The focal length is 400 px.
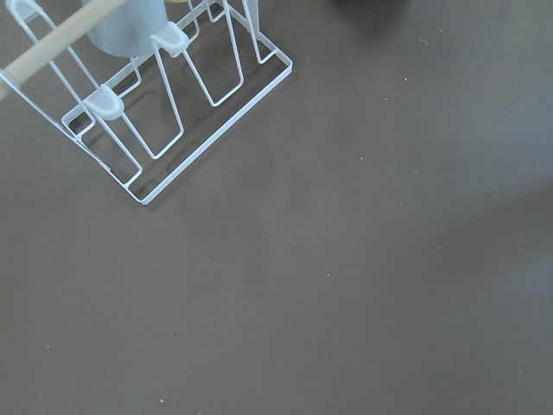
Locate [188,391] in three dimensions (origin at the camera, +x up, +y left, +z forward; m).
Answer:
(-0.175, 0.085, 0.388)

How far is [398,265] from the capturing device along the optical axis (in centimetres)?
41.8

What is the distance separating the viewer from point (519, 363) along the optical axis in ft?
1.31

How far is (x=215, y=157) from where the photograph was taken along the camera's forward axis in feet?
1.44

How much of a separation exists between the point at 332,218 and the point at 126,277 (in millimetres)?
221

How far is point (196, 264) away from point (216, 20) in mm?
284

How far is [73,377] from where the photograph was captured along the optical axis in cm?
38.8

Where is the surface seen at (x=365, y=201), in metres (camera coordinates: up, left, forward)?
(0.009, -0.096, 0.432)

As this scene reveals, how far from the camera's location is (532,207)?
1.426 ft

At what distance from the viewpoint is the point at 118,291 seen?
1.332 ft

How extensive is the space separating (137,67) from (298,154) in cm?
20.9

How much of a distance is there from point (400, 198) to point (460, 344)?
159 mm

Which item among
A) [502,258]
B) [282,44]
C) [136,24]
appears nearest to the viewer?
[136,24]

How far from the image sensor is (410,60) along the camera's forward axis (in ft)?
1.54

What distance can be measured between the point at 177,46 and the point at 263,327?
0.27m

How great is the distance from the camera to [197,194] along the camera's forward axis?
429 millimetres

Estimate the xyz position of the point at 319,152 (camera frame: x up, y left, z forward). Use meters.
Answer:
(0.063, -0.047, 0.443)

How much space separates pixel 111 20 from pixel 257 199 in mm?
211

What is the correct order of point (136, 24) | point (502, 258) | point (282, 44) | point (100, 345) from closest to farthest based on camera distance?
point (136, 24) < point (100, 345) < point (502, 258) < point (282, 44)

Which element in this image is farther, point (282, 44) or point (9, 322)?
point (282, 44)

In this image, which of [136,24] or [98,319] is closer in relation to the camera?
[136,24]

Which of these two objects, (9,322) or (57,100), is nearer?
(9,322)

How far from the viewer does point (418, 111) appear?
45.6 centimetres
